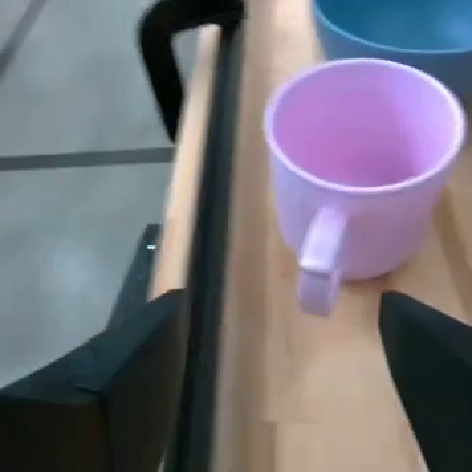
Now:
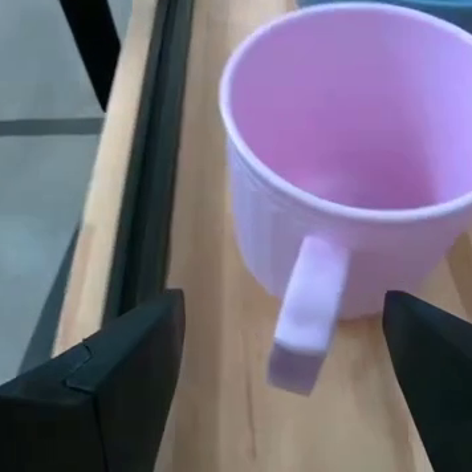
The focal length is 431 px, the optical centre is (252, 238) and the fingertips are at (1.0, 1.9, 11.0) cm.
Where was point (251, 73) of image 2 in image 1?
[287, 108]
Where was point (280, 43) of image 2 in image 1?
[306, 88]
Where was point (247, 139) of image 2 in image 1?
[285, 150]
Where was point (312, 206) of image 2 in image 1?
[323, 187]
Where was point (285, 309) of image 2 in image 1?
[307, 247]
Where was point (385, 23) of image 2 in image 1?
[374, 72]
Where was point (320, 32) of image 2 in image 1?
[332, 80]
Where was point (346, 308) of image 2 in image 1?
[354, 268]
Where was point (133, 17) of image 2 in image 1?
[198, 68]
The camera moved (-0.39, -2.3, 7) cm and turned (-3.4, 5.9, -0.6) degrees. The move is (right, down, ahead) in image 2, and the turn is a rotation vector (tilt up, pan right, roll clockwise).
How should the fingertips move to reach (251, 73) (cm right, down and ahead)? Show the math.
Match in image 1: (287, 108)
Lens distortion: small
Without the rotation = (287, 108) rotated by (3.4, -5.9, 0.6) degrees = (244, 80)
Parallax in x = 244 − 251 = -7 px, too small to triangulate
Depth ≈ 13.2 cm
Right of the camera = (x − centre x) × depth / focal length = (251 − 252) × 13.2 / 431 = 0.0 cm
Down from the camera = (y − centre y) × depth / focal length = (73 − 238) × 13.2 / 431 = -5.1 cm
From the fingertips = (right, down, depth) − fingertips = (0.0, -5.1, 13.2) − (1.0, 1.9, 11.0) = (-1.0, -7.0, 2.2) cm
If I closed now, would that point be between the fingertips? no
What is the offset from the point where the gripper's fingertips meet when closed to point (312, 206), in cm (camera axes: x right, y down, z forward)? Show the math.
Match in image 1: (323, 187)
Lens distortion: small
Without the rotation = (323, 187) rotated by (3.4, -5.9, 0.6) degrees = (279, 162)
Parallax in y = 162 − 206 = -44 px
Pixels from centre = 162 − 238 = -76 px
Depth = (focal length × move down − pixels from centre × move ahead) / parallax = (431 × (-2.3) − (-76) × 7) / (-44) = (-991.3 − (-532)) / (-44) = -459.3 / (-44) = 10.4 cm
Right of the camera = (x − centre x) × depth / focal length = (312 − 252) × 10.4 / 431 = 1.4 cm
Down from the camera = (y − centre y) × depth / focal length = (206 − 238) × 10.4 / 431 = -0.8 cm
From the fingertips = (right, down, depth) − fingertips = (1.4, -0.8, 10.4) − (1.0, 1.9, 11.0) = (0.4, -2.7, -0.6) cm
If I closed now, would that point be between the fingertips? no
